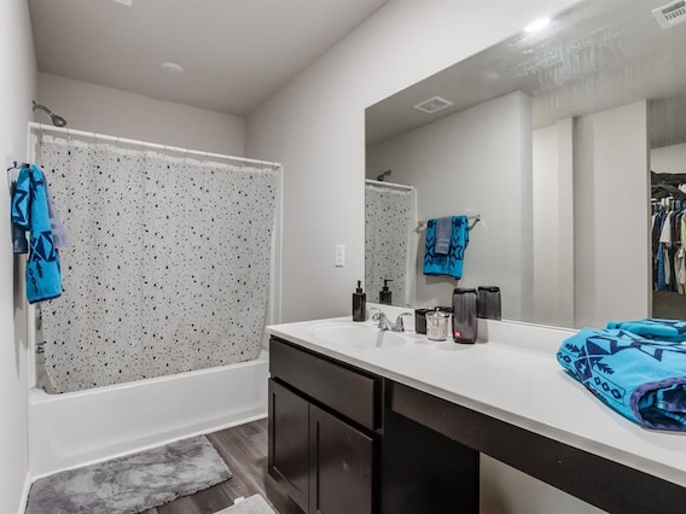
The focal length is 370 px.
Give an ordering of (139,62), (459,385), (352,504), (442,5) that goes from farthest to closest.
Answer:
(139,62)
(442,5)
(352,504)
(459,385)

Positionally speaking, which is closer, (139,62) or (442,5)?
(442,5)

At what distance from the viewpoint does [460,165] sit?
1.65 meters

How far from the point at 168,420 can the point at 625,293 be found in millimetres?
2477

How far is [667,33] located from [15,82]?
2.36m

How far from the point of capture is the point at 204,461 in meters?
2.05

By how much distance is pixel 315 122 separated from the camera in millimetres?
2487

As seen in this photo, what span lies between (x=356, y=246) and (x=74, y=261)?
1626mm

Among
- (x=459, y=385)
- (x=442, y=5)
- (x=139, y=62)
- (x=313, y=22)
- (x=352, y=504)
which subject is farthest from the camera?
(x=139, y=62)

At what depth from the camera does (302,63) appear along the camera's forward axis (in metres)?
2.50

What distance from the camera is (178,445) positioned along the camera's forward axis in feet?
7.32

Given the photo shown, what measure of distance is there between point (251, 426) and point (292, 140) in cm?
206

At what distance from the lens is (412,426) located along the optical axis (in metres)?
1.23

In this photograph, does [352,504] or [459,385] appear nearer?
[459,385]

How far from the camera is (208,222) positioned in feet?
8.38

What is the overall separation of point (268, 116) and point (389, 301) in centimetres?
200

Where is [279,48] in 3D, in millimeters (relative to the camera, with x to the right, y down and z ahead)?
(-402, -1314, 2332)

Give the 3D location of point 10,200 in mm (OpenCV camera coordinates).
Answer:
(-1271, -214, 1389)

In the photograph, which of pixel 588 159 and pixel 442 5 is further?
pixel 442 5

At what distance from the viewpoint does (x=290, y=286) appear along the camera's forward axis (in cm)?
276

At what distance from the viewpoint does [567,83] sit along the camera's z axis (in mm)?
1315

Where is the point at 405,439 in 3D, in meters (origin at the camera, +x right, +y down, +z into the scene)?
(0.20, 0.60, 1.22)

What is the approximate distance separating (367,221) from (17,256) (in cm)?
163
